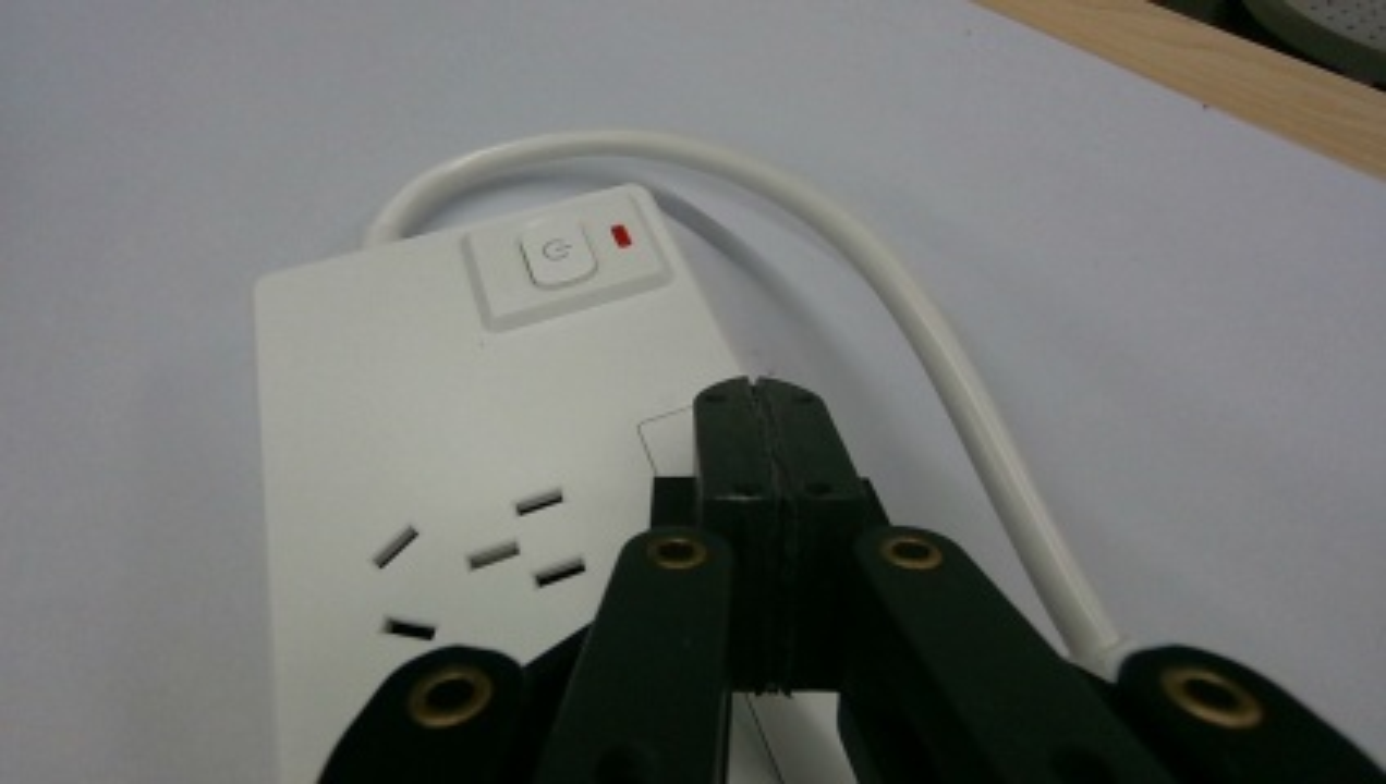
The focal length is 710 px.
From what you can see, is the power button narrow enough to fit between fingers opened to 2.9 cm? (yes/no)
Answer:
yes
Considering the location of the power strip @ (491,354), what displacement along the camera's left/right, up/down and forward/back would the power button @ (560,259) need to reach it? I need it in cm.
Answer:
1.1 left / 1.9 down / 1.0 back
